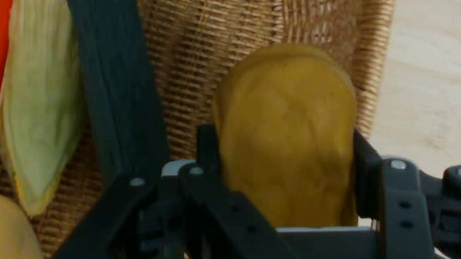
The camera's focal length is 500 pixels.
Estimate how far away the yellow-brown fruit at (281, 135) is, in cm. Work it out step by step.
True size: about 4.4 cm
Edges: (217, 135), (353, 135)
Apparent size = 353 - 217 = 136 px
Depth = focal length * true size / apparent size = 500 * 4.4 / 136 = 16.2 cm
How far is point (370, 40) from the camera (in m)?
0.256
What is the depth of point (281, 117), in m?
0.163
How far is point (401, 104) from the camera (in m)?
0.324
